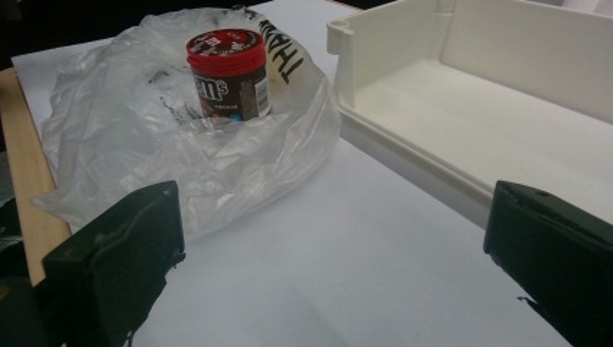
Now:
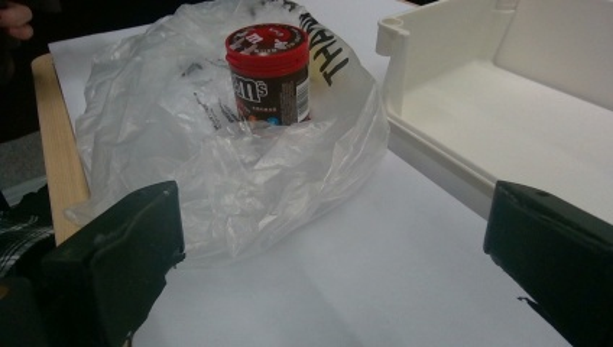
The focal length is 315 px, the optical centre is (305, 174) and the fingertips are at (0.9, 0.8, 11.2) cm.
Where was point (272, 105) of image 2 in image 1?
[233, 103]
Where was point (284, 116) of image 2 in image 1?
[245, 113]
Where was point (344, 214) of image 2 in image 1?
[302, 196]
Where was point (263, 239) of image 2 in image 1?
[223, 215]
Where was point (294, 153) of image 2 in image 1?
[252, 143]
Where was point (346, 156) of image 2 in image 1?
[298, 141]
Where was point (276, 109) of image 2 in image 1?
[237, 106]
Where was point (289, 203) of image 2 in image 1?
[246, 183]
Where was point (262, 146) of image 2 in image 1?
[224, 139]
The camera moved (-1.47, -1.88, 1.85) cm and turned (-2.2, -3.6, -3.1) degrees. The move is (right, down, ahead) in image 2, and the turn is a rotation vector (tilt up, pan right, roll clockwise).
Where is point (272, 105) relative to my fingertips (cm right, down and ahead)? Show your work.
In image 1: (233, 103)
Lens distortion: small
Without the rotation = (233, 103) rotated by (2.2, 3.6, 3.1) degrees = (257, 88)
Shift in y = 88 - 105 = -17 px
Pixels from centre = 88 - 174 = -86 px
Depth = (focal length · move down - pixels from centre · move ahead) / shift = (315 · (-1.88) - (-86) · 1.85) / (-17) = (-592.2 - (-159.1)) / (-17) = -433.1 / (-17) = 25.5 cm
Right of the camera = (x - centre x) · depth / focal length = (272 - 305) · 25.5 / 315 = -2.7 cm
Down from the camera = (y - centre y) · depth / focal length = (105 - 174) · 25.5 / 315 = -5.6 cm
Offset = (right, down, depth) - fingertips = (-2.7, -5.6, 25.5) - (0.9, 0.8, 11.2) = (-3.6, -6.4, 14.3) cm
Between the fingers? no
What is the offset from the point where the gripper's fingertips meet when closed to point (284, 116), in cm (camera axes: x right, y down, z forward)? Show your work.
In image 1: (245, 113)
Lens distortion: small
Without the rotation = (245, 113) rotated by (2.2, 3.6, 3.1) degrees = (269, 98)
Shift in y = 98 - 116 = -18 px
Pixels from centre = 98 - 174 = -76 px
Depth = (focal length · move down - pixels from centre · move ahead) / shift = (315 · (-1.88) - (-76) · 1.85) / (-18) = (-592.2 - (-140.6)) / (-18) = -451.6 / (-18) = 25.1 cm
Right of the camera = (x - centre x) · depth / focal length = (284 - 305) · 25.1 / 315 = -1.7 cm
Down from the camera = (y - centre y) · depth / focal length = (116 - 174) · 25.1 / 315 = -4.6 cm
Offset = (right, down, depth) - fingertips = (-1.7, -4.6, 25.1) - (0.9, 0.8, 11.2) = (-2.6, -5.4, 13.9) cm
Between the fingers? no
